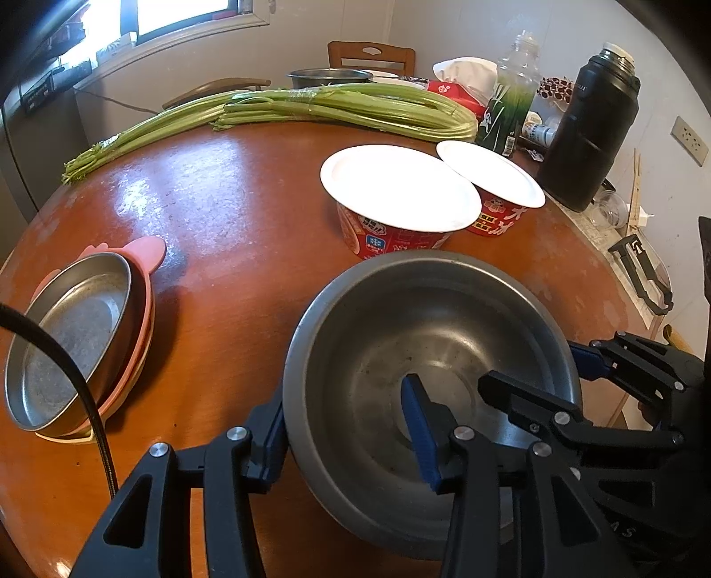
### camera to pixel x=449, y=254 distance pls
No need to be exact.
That's 14 cm.

### farther from camera: pixel x=391, y=486 or pixel x=133, y=238?
Probably pixel x=133, y=238.

### Which of these two is further from the camera: pixel x=193, y=342, pixel x=258, y=291?
Pixel x=258, y=291, by depth.

